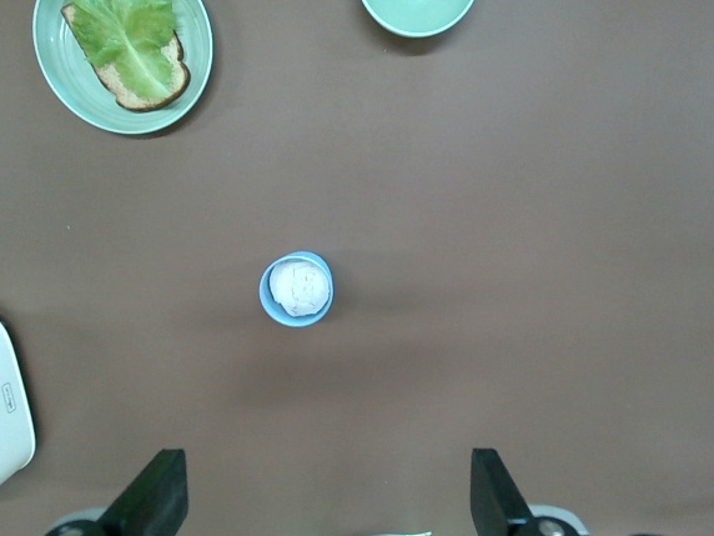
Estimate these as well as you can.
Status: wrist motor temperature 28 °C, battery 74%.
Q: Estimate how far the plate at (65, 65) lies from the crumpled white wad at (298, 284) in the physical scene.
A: 367 mm.
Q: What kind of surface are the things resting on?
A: They are on a plain brown surface.
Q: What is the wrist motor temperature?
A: 28 °C
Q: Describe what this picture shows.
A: Seen from above, a small blue cup with a white wad in it sits near the middle of a brown surface, with a pale green plate of bread and lettuce at the top left, part of another pale green dish at the top, a white object at the left edge, and two dark gripper fingers at the bottom.
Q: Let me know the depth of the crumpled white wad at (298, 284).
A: 564 mm.
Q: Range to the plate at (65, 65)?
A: 557 mm.
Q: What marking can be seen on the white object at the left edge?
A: It has a small, narrow outlined shape with rounded corners.
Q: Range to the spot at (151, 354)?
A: 639 mm.
